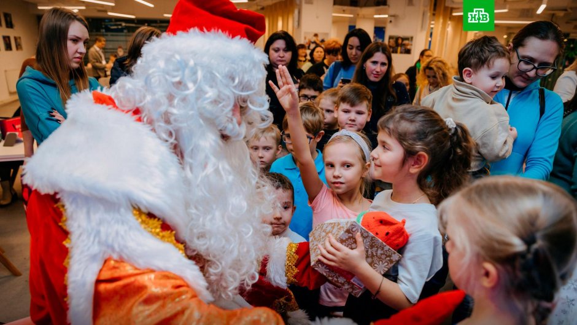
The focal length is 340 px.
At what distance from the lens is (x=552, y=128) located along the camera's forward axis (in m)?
1.84

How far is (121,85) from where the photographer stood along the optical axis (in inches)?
39.6

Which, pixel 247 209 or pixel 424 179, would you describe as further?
pixel 424 179

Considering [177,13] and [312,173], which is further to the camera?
[312,173]

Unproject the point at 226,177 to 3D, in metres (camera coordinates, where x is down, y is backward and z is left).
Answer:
(0.05, -1.04, 0.19)

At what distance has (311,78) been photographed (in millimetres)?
3295

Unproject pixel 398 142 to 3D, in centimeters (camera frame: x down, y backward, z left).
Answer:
(-8, -134, -43)

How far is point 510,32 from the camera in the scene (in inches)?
651

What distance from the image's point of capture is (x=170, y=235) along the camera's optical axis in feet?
2.90

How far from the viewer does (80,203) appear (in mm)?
842

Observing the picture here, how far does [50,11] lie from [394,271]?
105 inches

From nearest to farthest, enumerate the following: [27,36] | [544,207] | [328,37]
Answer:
1. [544,207]
2. [328,37]
3. [27,36]

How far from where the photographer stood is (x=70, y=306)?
819 millimetres

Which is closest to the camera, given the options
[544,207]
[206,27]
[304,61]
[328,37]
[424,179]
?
[544,207]

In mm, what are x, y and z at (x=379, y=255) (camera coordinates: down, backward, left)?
(307, -1137, -302)

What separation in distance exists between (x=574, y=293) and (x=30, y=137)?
340 cm

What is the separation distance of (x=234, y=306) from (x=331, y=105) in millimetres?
1977

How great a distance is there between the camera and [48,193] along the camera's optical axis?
34.2 inches

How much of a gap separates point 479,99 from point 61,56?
261 cm

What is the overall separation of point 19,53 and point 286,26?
9.46 metres

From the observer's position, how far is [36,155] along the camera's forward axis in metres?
0.90

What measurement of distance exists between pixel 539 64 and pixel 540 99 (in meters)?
0.20

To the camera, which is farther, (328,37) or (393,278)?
(328,37)
